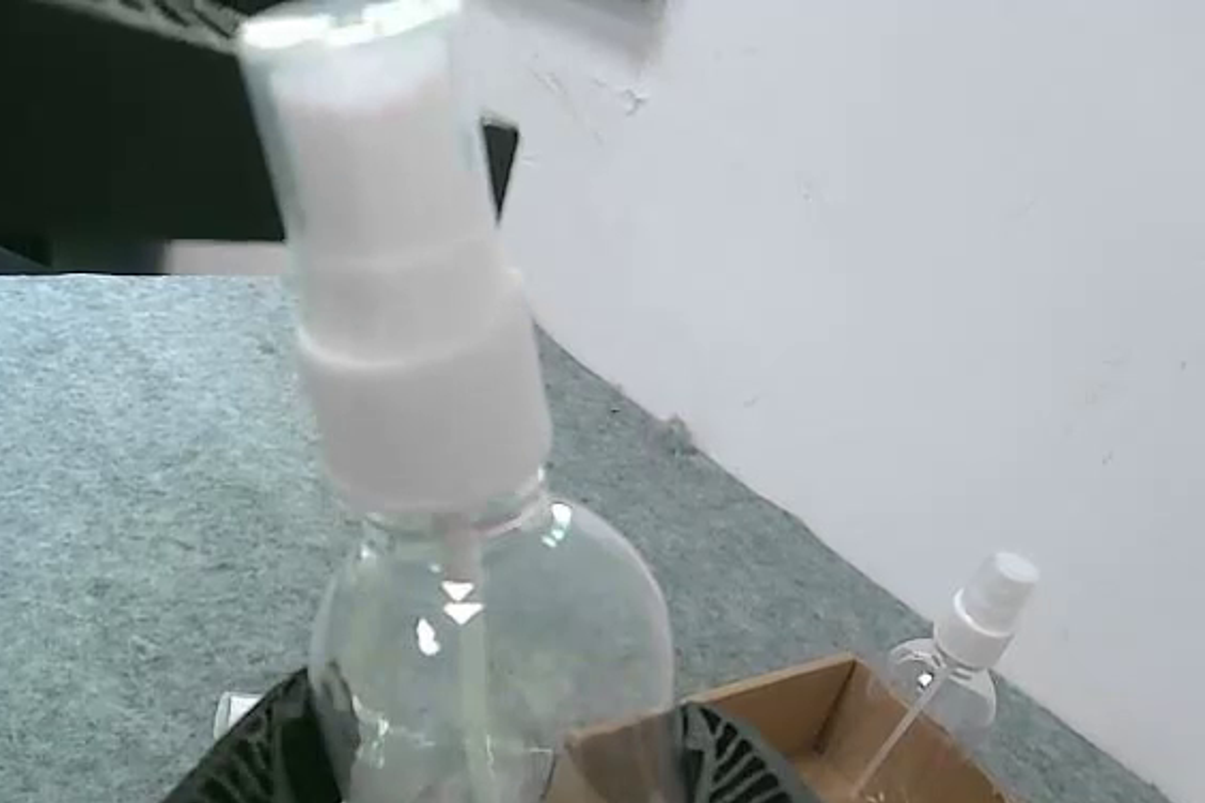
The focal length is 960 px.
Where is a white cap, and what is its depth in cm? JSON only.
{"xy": [975, 631], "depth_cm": 32.2}
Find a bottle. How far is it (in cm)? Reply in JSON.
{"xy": [936, 678], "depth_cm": 34.1}
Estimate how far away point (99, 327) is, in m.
0.587
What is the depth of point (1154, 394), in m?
0.450
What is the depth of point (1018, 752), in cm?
47.2
